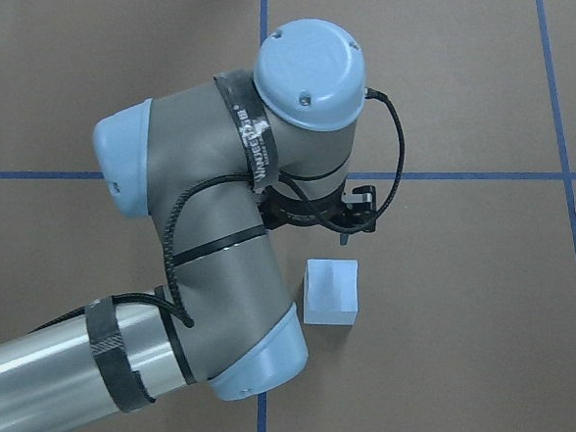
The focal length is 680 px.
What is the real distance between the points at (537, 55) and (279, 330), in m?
0.71
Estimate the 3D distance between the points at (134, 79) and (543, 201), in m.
0.57
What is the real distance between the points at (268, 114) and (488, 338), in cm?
48.1
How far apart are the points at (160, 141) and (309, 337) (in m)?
0.42
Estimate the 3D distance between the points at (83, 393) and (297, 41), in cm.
27.6
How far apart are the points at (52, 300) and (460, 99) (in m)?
0.60
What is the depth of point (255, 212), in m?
0.49
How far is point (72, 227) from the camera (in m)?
0.87
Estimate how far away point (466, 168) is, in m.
0.91
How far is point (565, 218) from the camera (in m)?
0.88
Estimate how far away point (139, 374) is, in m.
0.46
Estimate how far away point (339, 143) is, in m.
0.51
